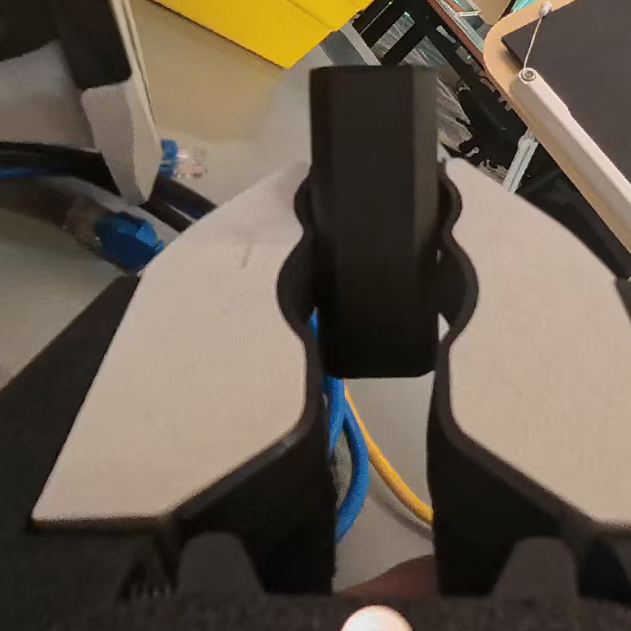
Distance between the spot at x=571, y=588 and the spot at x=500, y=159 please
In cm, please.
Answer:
313.6
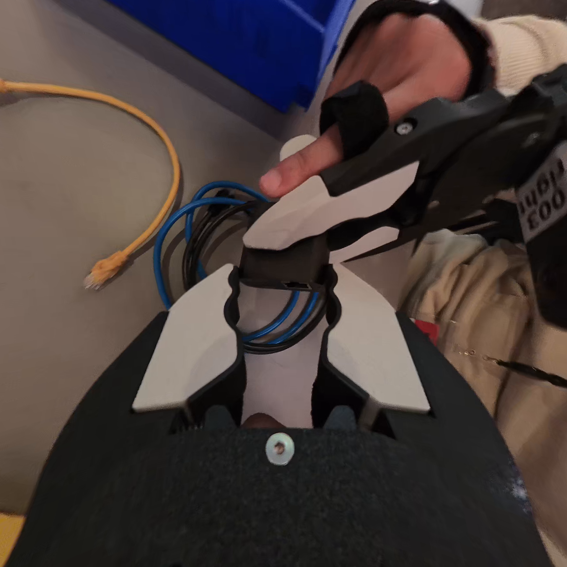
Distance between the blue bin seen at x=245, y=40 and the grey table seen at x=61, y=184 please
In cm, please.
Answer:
19.7
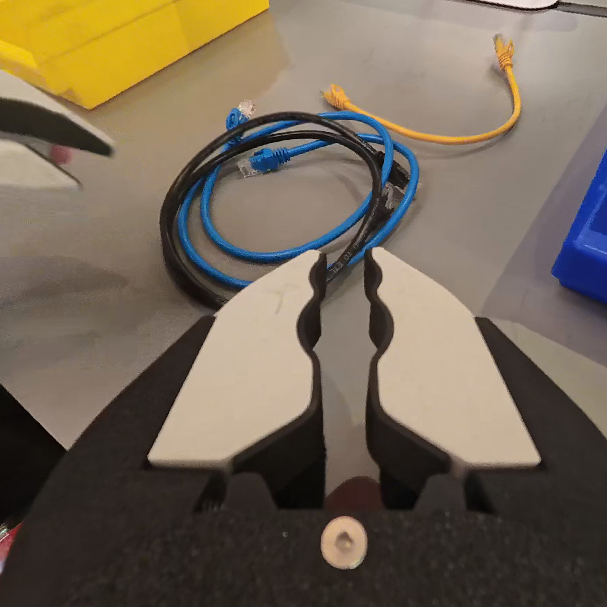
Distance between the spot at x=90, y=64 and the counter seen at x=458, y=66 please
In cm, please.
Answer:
34.5
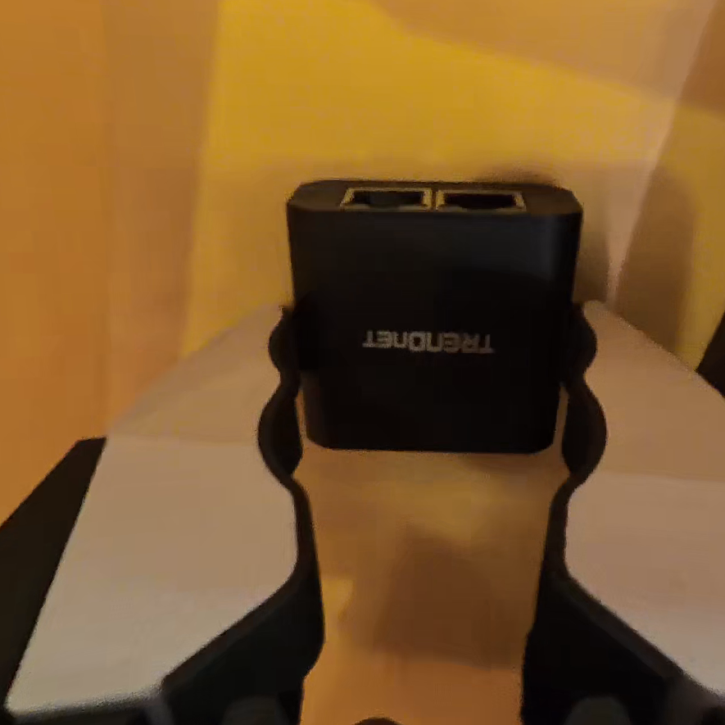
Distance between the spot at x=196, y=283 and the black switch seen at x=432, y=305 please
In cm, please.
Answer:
5.5
